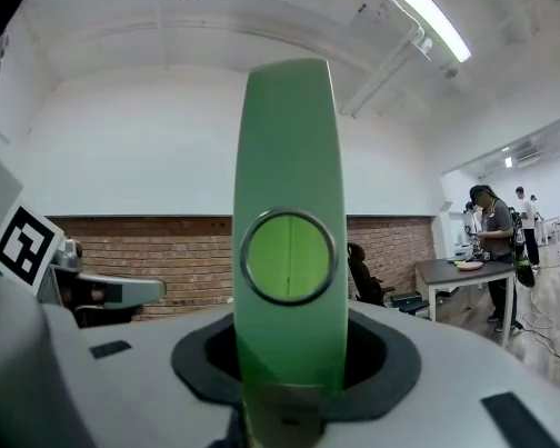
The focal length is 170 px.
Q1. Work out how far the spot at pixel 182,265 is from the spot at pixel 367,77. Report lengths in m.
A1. 2.85 m.

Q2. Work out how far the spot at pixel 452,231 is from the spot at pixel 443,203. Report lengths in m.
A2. 0.58 m.

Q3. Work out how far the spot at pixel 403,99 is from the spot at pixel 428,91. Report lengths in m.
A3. 0.54 m.

